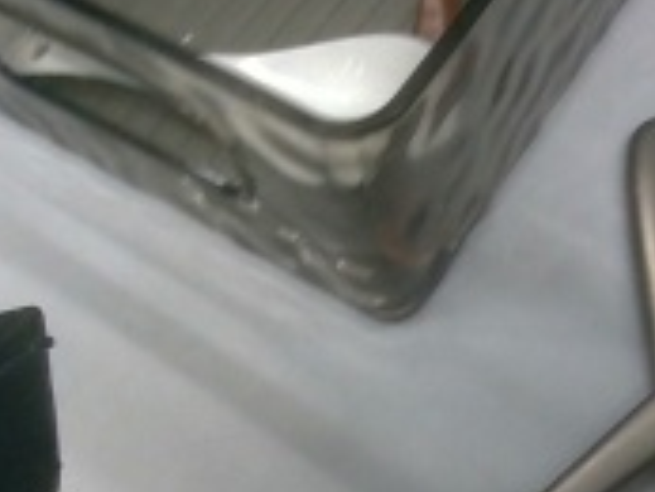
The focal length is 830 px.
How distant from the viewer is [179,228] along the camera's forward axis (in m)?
0.216

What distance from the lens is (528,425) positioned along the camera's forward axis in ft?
0.578

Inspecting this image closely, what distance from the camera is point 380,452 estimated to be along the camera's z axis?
0.179 meters

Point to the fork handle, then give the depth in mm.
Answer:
(626, 437), 161 mm

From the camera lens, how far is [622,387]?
0.177 meters

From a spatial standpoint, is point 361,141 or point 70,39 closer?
point 361,141

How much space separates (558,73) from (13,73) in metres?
0.133

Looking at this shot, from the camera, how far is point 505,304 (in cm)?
19.1

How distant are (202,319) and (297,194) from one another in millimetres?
60

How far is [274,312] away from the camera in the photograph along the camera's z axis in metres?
0.200

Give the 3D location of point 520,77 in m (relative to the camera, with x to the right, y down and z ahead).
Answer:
(0.041, -0.036, 0.176)

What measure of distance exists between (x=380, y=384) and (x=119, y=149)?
3.26 inches

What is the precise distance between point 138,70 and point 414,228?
60mm

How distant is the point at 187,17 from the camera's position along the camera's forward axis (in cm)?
25.3

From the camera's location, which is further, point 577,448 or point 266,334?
point 266,334

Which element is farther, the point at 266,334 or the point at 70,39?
the point at 266,334

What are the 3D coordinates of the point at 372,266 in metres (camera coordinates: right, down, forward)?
(0.009, 0.004, 0.168)

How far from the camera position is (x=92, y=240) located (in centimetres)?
21.9
